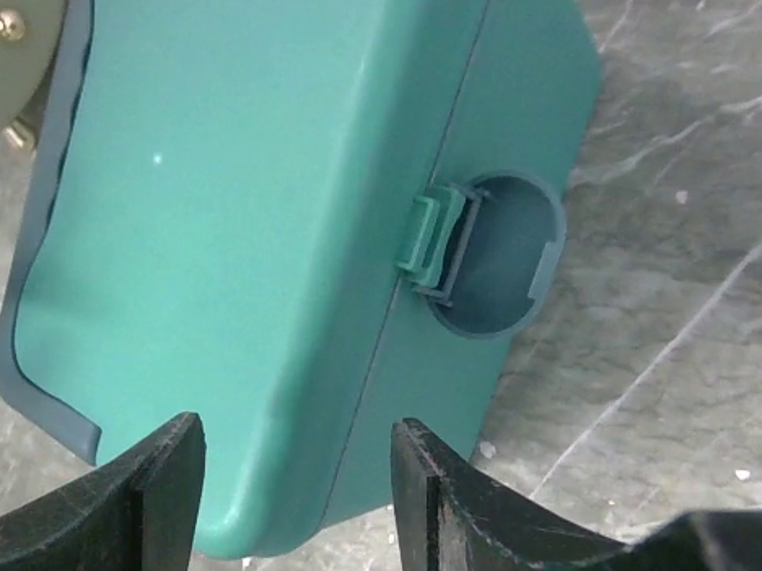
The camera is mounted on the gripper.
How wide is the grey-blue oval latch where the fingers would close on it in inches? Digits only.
1.7
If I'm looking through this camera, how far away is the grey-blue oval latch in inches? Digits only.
7.3
